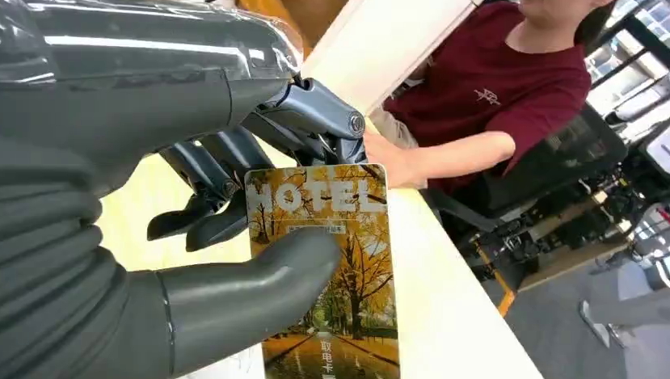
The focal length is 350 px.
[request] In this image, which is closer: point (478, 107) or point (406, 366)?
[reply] Point (406, 366)
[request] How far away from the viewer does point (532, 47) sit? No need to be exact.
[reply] 662 millimetres
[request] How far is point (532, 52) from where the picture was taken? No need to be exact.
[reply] 664 millimetres
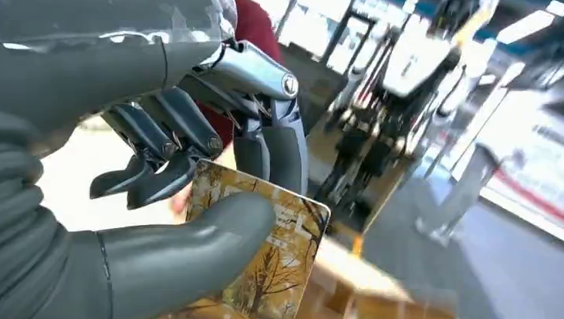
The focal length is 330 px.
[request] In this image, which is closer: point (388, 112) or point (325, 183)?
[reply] Point (388, 112)
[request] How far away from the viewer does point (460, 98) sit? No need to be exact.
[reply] 1699 millimetres
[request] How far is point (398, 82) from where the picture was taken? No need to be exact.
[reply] 1773 millimetres
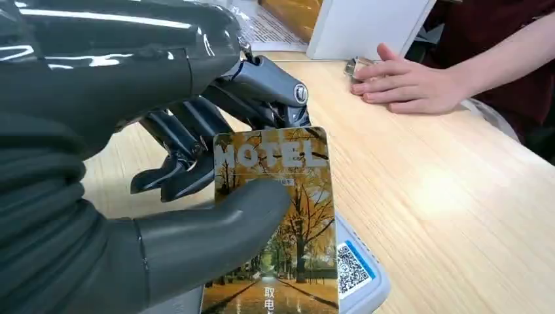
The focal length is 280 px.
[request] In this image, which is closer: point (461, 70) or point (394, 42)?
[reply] Point (461, 70)
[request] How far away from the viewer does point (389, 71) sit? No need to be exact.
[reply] 371 millimetres
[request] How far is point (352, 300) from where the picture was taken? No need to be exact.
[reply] 127 millimetres
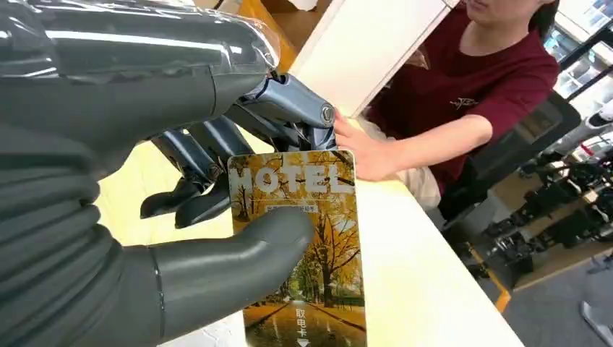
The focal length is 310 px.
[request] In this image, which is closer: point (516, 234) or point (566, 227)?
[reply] Point (566, 227)
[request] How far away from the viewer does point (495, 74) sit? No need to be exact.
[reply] 612 millimetres
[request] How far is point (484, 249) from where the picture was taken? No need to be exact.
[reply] 1967 millimetres
